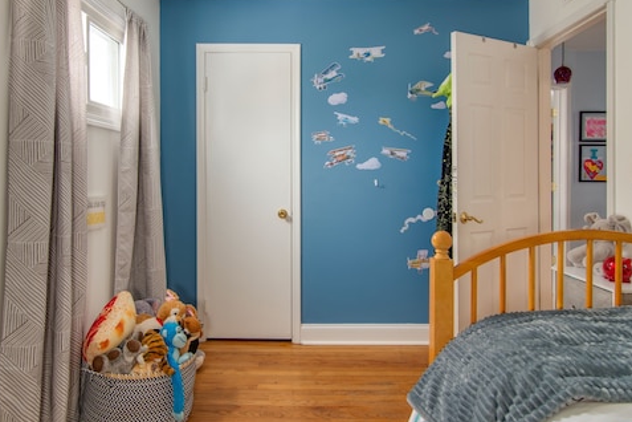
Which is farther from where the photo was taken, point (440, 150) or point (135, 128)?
point (440, 150)

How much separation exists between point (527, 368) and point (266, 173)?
2414mm

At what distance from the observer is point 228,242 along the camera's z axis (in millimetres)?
3314

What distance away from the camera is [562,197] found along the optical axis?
419 cm

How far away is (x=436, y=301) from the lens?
5.14 feet

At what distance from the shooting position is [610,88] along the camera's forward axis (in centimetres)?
247

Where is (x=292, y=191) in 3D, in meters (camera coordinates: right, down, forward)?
(-0.17, -0.13, 3.32)

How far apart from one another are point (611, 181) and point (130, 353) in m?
2.39

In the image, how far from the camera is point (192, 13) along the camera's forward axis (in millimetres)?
3261

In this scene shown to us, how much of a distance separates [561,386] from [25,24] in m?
1.91

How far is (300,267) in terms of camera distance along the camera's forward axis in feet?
11.0

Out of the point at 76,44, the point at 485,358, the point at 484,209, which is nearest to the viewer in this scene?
the point at 485,358

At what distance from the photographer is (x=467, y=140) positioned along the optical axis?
9.24 feet

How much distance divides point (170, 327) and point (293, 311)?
1.33 metres

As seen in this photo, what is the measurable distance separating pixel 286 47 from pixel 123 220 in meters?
1.64

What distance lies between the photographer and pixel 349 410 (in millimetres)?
2348

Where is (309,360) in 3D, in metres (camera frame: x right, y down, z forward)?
(-0.05, 0.94, 3.04)

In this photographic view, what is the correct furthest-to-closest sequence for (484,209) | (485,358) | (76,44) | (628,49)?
(484,209) > (628,49) > (76,44) > (485,358)

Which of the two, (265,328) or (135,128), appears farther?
(265,328)

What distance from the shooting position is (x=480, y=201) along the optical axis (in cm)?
287

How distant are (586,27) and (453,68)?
769mm

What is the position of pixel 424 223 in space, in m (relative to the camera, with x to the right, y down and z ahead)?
(0.74, 0.09, 3.39)

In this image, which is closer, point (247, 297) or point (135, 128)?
point (135, 128)
